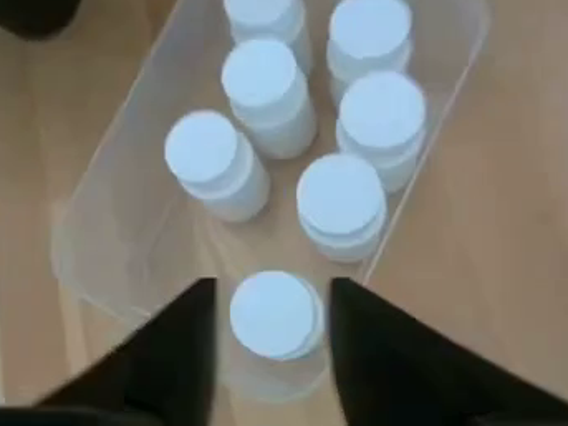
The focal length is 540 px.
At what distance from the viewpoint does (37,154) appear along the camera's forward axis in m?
0.34

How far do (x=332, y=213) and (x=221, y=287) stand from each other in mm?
101

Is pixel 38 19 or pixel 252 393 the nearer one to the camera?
pixel 252 393

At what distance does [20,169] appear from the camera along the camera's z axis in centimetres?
34.1

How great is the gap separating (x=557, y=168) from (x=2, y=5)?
1.085ft

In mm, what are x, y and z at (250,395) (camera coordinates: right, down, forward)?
(-18, 97, 286)

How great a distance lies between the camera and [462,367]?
0.07 m

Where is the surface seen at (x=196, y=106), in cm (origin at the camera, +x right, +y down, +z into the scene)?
(-5.6, -6.7, 33.3)

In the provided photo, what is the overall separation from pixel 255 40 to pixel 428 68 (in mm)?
111

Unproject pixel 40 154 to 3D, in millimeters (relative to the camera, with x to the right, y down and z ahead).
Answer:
(-164, -39, 342)

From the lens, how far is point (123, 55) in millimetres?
351

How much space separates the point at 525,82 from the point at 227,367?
223 millimetres

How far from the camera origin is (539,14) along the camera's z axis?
1.035 feet

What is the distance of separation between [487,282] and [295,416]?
119 mm

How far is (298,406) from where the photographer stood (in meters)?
0.28

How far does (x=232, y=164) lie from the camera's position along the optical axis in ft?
0.82

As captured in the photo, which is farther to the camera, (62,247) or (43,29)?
(43,29)

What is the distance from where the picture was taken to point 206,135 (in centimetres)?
24.9

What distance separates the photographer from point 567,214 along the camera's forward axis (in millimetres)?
287

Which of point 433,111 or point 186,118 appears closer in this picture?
point 186,118

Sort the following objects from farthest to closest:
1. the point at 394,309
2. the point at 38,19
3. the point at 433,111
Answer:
the point at 38,19 > the point at 433,111 > the point at 394,309

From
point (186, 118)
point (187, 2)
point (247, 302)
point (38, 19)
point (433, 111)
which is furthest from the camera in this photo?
point (38, 19)

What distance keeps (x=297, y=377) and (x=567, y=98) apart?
0.20m
